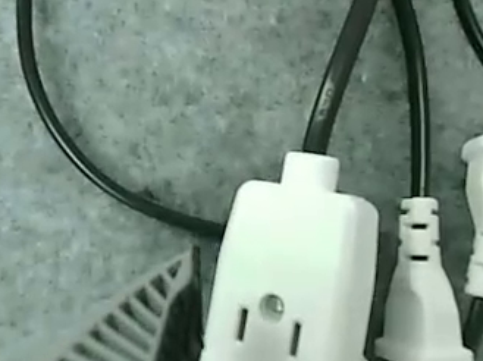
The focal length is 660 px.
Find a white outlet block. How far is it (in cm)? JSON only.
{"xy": [287, 311], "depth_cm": 12.0}
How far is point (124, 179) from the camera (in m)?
0.15
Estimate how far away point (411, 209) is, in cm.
14.8
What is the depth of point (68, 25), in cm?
14.6
